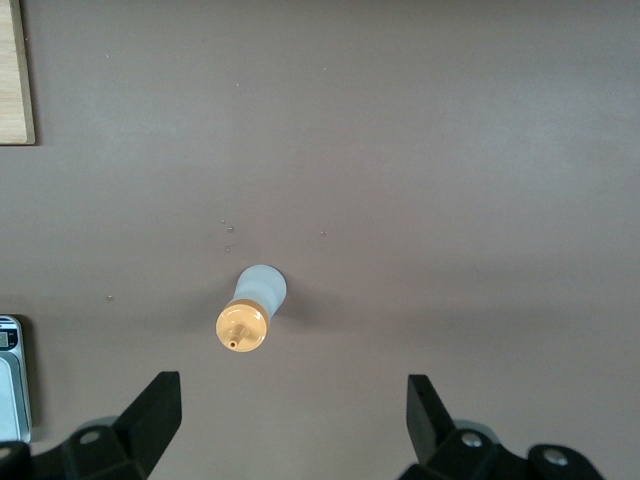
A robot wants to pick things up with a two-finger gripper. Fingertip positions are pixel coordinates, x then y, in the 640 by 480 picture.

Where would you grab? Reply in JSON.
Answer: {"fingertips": [[214, 305], [276, 335]]}

